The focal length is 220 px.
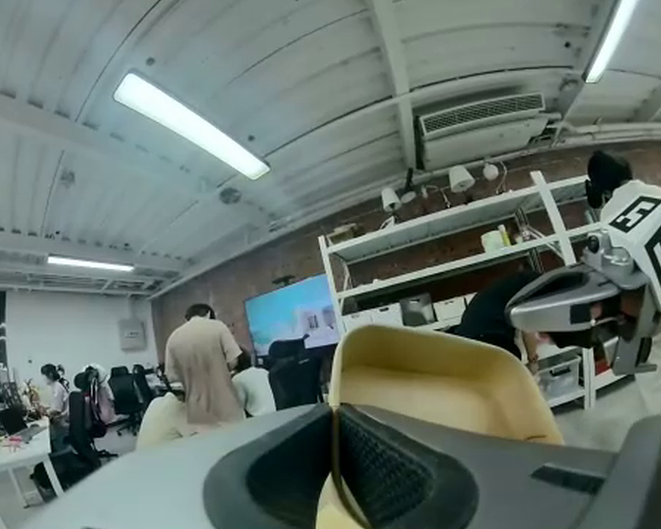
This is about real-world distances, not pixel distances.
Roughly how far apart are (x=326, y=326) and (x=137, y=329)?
4.115 metres

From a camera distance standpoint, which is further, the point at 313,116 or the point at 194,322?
the point at 313,116

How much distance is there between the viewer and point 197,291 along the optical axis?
3.580 m

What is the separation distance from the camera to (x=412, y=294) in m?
2.237

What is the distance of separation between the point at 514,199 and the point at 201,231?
149.47 inches

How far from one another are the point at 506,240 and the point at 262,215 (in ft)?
9.347

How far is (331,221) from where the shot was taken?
2817 mm

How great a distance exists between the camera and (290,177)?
2494 mm

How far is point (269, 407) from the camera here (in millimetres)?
1477

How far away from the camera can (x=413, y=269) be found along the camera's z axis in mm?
2328

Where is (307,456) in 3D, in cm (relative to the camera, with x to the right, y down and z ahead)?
(-0.9, 7.5, 6.9)

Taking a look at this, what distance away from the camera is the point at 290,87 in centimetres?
145.3

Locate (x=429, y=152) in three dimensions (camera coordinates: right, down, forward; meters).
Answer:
(0.964, -1.126, 2.004)

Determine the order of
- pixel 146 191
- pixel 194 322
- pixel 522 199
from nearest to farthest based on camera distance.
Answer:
pixel 194 322 → pixel 522 199 → pixel 146 191

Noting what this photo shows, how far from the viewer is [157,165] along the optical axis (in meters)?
1.624

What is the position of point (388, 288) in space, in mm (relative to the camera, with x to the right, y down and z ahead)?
(599, 245, 2239)

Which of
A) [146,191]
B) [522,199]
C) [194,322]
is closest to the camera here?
[194,322]

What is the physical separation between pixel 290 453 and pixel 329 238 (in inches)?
80.31

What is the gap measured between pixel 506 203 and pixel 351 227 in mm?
1413

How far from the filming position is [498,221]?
2.042 meters

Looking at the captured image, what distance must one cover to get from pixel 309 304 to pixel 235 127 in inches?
69.49

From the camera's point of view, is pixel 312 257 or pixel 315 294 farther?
pixel 312 257

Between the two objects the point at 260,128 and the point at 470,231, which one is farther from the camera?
the point at 470,231
